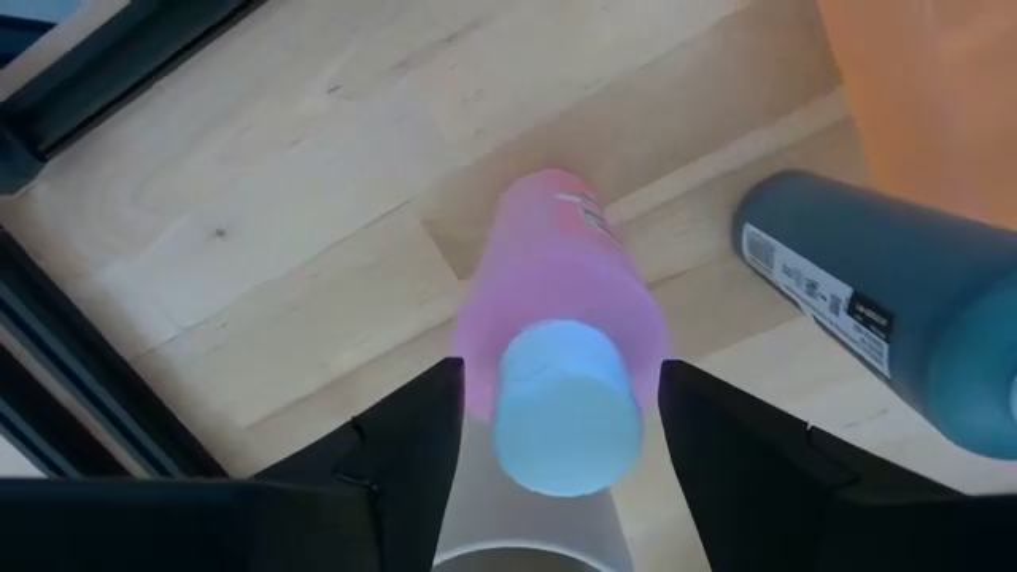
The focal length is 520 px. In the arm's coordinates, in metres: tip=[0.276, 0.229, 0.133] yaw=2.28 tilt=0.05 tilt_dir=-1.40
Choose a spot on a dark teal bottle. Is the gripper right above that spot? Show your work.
Dark teal bottle: at (898, 270)
Going straight down, the gripper lands at: (560, 381)
Gap right in the image ≈ 0.089 m
Gap up in the image ≈ 0.015 m
Image right, in the arm's axes = (cos(yaw), sin(yaw)) = (cos(2.28), sin(2.28)) = (-0.651, 0.759)
Image up, in the arm's axes = (-sin(yaw), cos(yaw)) = (-0.759, -0.651)
Move = gap right * image right + gap up * image up = 0.089 * (-0.651, 0.759) + 0.015 * (-0.759, -0.651) = (-0.069, 0.058) m
Goal = tip + move = (0.276, 0.229) + (-0.069, 0.058) = (0.207, 0.287) m
Length of the move = sqrt((-0.069)^2 + 0.058^2) = 0.090 m
Lined up (within 0.02 m)? 0.090 >= 0.02, so no
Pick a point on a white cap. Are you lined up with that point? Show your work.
White cap: at (566, 407)
Going straight down, the gripper lands at: (560, 381)
Gap right in the image ≈ 0.000 m
Gap up in the image ≈ 0.006 m, ignoring height (the point only appears below the landing spot because of the viewpoint)
Image right, in the arm's axes = (cos(yaw), sin(yaw)) = (cos(2.28), sin(2.28)) = (-0.651, 0.759)
Image up, in the arm's axes = (-sin(yaw), cos(yaw)) = (-0.759, -0.651)
Move = gap right * image right + gap up * image up = 0.000 * (-0.651, 0.759) + 0.006 * (-0.759, -0.651) = (-0.005, -0.004) m
Goal = tip + move = (0.276, 0.229) + (-0.005, -0.004) = (0.271, 0.225) m
Length of the move = sqrt((-0.005)^2 + (-0.004)^2) = 0.006 m
Lined up (within 0.02 m)? 0.006 < 0.02, so yes
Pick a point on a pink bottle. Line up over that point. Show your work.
Pink bottle: at (563, 343)
Going straight down, the gripper lands at: (560, 381)
Gap right in the image ≈ -0.001 m
Gap up in the image ≈ 0.014 m
Image right, in the arm's axes = (cos(yaw), sin(yaw)) = (cos(2.28), sin(2.28)) = (-0.651, 0.759)
Image up, in the arm's axes = (-sin(yaw), cos(yaw)) = (-0.759, -0.651)
Move = gap right * image right + gap up * image up = -0.001 * (-0.651, 0.759) + 0.014 * (-0.759, -0.651) = (-0.010, -0.010) m
Goal = tip + move = (0.276, 0.229) + (-0.010, -0.010) = (0.266, 0.219) m
Length of the move = sqrt((-0.010)^2 + (-0.010)^2) = 0.014 m
Lined up already (within 0.02 m)? 0.014 < 0.02, so yes
